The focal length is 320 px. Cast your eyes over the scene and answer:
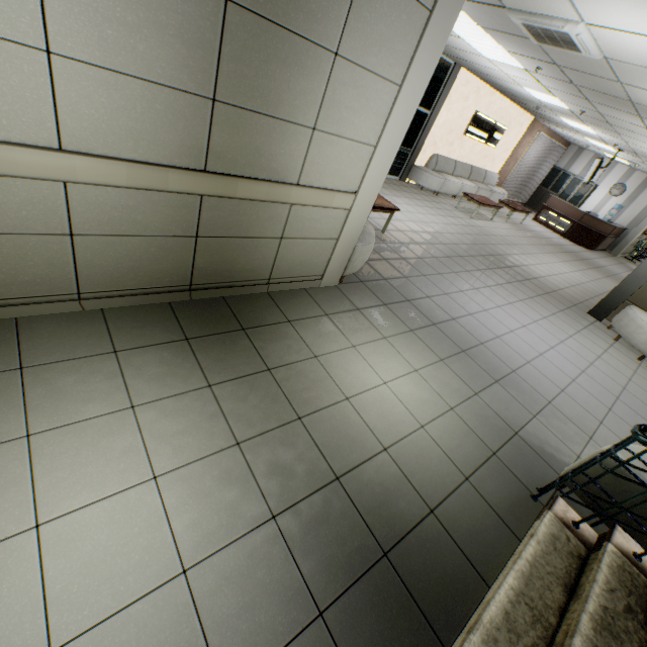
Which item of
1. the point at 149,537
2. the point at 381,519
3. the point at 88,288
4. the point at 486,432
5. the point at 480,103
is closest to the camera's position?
the point at 149,537

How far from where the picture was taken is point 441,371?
3.53m

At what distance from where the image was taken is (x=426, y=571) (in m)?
1.94

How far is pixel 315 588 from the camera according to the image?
1.69 metres

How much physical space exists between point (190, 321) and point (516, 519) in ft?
9.90

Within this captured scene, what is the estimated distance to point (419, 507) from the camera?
223cm

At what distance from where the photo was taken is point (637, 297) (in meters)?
6.37

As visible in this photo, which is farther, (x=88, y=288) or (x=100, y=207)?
(x=88, y=288)

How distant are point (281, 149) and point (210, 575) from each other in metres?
2.78

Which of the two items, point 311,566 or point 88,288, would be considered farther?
point 88,288

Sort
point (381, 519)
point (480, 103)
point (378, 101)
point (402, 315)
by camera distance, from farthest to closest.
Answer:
point (480, 103) → point (402, 315) → point (378, 101) → point (381, 519)

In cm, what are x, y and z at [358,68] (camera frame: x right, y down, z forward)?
(26, -193, 244)

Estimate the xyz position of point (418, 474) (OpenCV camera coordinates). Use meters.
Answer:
(0.71, 1.14, 2.43)

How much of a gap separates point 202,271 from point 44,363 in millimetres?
1299

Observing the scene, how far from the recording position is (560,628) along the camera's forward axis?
1780mm

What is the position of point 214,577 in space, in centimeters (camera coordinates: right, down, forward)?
(-53, 124, 158)

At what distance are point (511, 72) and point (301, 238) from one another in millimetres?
7414

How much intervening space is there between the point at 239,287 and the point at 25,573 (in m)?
2.39

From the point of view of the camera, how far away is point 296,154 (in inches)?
104

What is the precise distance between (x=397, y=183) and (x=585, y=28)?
7064 mm

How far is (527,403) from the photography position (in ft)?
11.9

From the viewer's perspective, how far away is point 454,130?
35.5 feet

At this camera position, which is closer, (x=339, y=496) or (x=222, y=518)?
(x=222, y=518)
